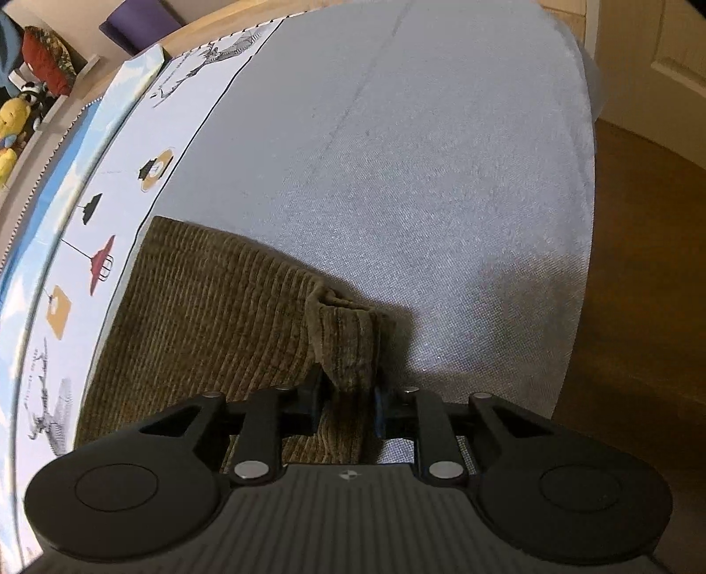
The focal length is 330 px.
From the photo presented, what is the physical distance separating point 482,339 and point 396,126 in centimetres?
16.2

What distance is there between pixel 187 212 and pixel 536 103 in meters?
0.311

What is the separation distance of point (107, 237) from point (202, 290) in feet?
0.851

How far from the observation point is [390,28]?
0.268 meters

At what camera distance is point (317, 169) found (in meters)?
0.231

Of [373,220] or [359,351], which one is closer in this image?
[359,351]

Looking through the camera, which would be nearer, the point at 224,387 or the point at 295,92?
the point at 224,387

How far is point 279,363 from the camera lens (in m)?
0.177

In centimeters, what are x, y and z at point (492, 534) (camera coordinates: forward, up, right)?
(3.9, -3.8, 2.3)

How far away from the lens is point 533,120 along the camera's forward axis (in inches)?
7.16

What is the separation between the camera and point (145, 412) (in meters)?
0.198

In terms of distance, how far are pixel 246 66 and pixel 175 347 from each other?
1.196 feet

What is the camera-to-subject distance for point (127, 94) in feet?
1.660

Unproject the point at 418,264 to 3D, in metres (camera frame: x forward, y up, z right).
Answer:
(0.181, 0.018, 0.039)

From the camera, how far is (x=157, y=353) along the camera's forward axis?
0.210m

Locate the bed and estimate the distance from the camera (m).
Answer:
(419, 155), 0.204 m

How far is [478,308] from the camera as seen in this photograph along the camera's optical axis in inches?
6.35

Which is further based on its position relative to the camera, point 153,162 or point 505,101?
point 153,162
